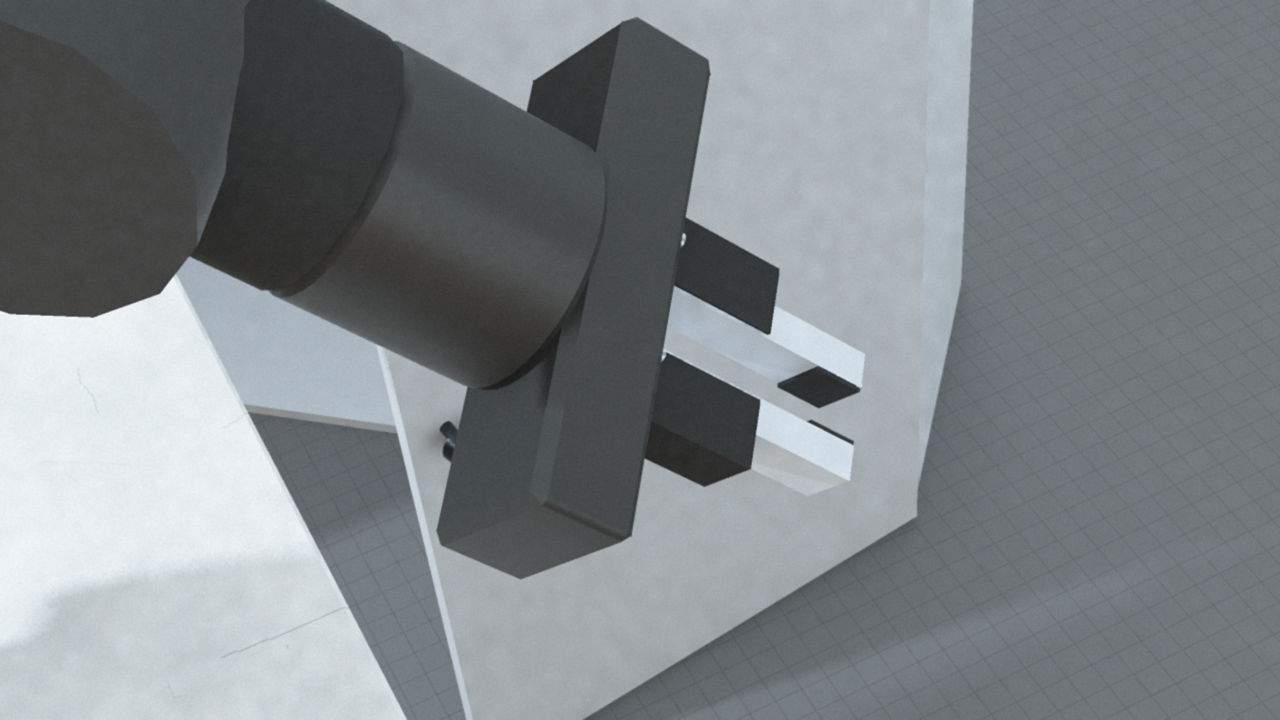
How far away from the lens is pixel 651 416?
1.811 ft

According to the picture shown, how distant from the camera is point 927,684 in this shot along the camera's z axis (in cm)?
179.4

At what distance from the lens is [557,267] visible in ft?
1.75

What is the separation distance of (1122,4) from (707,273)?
1.86 meters

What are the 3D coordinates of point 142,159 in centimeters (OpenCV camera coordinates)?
(-10.4, -4.2, 46.3)

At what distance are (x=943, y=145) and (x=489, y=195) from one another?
1274 mm

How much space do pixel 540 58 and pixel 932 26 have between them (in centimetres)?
37.3

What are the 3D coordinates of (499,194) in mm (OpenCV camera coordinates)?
(-33, -39, 526)

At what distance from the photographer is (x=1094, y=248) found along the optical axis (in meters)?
2.11

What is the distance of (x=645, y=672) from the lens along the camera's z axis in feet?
5.92

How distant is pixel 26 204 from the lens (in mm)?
479

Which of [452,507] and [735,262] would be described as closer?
[452,507]

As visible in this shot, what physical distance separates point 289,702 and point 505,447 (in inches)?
14.36

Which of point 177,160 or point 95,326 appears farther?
point 95,326

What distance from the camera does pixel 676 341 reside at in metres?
1.56

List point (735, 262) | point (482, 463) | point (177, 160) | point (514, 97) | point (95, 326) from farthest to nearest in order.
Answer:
point (514, 97) > point (95, 326) > point (735, 262) > point (482, 463) > point (177, 160)

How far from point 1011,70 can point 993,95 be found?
0.04 m

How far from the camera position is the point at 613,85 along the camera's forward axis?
57.6 centimetres

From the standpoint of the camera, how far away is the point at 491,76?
1.30m

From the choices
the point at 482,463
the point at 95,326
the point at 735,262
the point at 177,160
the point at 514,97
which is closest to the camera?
the point at 177,160

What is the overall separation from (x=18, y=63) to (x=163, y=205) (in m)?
0.04

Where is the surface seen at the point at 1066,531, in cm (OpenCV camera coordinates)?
(36.3, 14.6, 188.8)

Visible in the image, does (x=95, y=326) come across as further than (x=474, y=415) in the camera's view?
Yes
